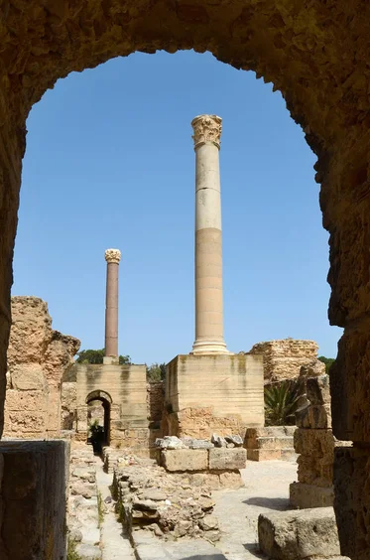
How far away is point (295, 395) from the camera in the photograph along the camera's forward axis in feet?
68.2

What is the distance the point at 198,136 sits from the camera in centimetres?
1846

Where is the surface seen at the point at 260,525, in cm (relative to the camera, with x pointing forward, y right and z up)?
(648, 87, -282)

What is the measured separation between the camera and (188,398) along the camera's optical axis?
15.7 meters

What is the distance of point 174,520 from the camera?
21.5 ft

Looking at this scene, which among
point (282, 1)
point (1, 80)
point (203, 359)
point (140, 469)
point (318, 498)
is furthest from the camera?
point (203, 359)

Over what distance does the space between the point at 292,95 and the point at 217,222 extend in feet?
45.8

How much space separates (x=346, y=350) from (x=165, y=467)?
8.29 metres

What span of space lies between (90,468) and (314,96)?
332 inches

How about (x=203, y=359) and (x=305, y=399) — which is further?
(x=203, y=359)

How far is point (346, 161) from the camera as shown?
328cm

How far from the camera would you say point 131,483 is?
28.0ft

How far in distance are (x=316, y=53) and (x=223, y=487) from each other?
9.12 m

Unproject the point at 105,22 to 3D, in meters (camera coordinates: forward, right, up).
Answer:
(3.19, -0.45, 1.46)

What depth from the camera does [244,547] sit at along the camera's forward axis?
21.6 feet

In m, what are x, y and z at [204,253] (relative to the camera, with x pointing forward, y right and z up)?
(17.55, 0.62, 0.82)

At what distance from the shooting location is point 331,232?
11.6 feet

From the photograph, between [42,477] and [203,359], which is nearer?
[42,477]

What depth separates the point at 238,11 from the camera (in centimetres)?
342

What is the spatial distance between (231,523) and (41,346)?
3.71 m

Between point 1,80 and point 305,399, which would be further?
point 305,399

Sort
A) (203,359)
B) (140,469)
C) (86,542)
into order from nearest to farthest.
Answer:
1. (86,542)
2. (140,469)
3. (203,359)

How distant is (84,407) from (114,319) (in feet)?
27.4
